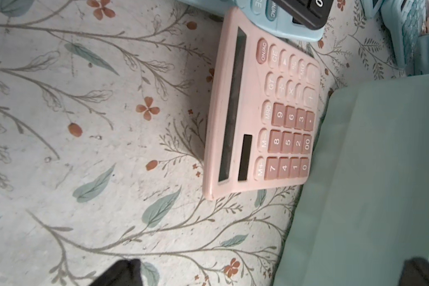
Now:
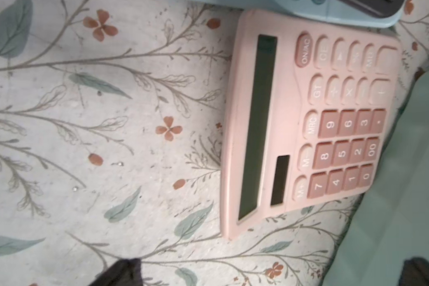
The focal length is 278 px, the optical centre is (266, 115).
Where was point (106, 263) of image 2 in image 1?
[65, 254]
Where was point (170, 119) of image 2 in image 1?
[150, 99]
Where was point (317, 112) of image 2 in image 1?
[270, 103]
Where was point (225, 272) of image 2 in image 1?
[187, 268]
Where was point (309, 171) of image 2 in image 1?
[265, 153]
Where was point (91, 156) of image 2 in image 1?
[71, 125]
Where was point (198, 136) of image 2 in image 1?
[172, 119]
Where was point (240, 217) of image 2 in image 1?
[219, 180]
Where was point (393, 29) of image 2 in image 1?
[313, 56]
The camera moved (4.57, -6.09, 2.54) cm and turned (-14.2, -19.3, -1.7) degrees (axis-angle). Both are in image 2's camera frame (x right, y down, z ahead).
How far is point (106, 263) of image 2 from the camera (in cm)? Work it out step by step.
In image 1: (65, 254)
Lens distortion: small, but non-square pixels can throw off triangulation
Estimated depth: about 17.4 cm
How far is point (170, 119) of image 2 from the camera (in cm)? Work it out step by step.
In image 1: (150, 99)
Lens distortion: small
With the camera's turn undone = (150, 99) rotated by (14.2, 19.3, 1.7) degrees = (249, 29)
Shift in y = 29 - 119 = -90 px
Pixels from centre = 29 - 115 = -86 px
Depth = (focal length * move down - pixels from centre * move ahead) / shift = (278 * (-6.09) - (-86) * 2.54) / (-90) = (-1693.02 - (-218.44)) / (-90) = -1474.58 / (-90) = 16.4 cm
